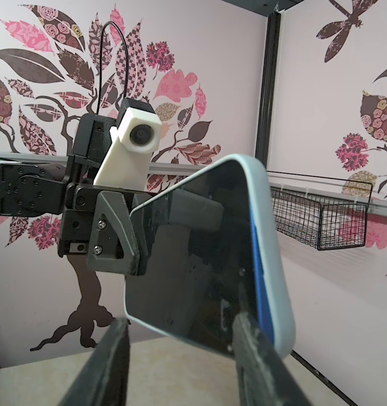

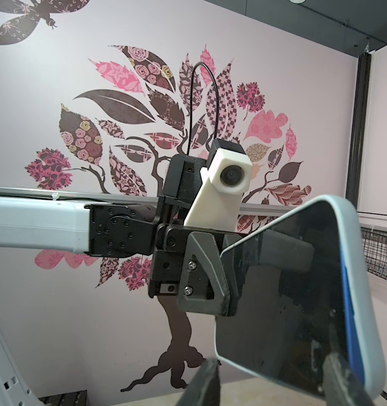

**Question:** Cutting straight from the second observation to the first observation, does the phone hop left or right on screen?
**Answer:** left

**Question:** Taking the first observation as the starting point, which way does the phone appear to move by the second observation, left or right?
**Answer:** right

